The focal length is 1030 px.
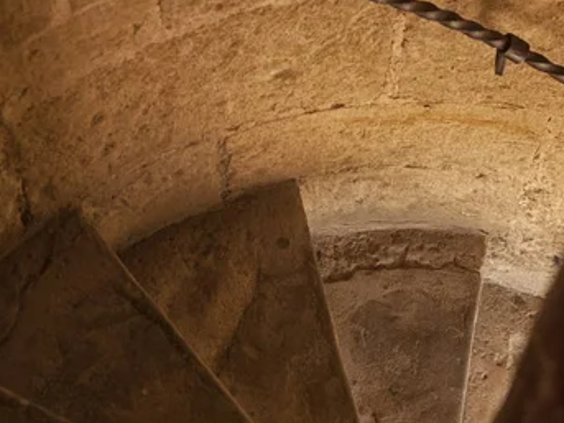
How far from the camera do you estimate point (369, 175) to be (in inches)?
115

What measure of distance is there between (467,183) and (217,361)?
90 cm

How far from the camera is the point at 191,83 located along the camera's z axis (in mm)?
2244

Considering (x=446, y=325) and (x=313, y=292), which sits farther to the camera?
(x=446, y=325)

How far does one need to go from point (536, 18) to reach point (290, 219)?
857 millimetres

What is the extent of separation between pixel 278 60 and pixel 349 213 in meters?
0.93

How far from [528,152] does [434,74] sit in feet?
1.54

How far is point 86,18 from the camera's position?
192 centimetres

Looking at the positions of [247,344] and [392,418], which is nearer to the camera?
[247,344]

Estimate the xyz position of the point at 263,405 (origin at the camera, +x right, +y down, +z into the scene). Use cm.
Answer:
(-4, 48, 257)

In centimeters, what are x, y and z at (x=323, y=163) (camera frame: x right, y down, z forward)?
(11, -13, 279)

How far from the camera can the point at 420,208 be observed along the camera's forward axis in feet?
10.3

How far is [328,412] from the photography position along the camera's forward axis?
2.53 metres

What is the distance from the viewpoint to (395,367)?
3232 millimetres

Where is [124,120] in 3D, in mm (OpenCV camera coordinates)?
(-334, -192, 2214)

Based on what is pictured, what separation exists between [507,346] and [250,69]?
5.28 ft

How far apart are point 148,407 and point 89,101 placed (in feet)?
2.03

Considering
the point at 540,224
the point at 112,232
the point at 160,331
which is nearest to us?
the point at 160,331

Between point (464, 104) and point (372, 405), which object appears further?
point (372, 405)

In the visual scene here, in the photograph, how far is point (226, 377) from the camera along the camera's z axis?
262 cm

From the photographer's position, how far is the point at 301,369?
2584 millimetres

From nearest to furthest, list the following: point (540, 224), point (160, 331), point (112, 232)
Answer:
point (160, 331) < point (112, 232) < point (540, 224)

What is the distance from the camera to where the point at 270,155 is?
2631mm
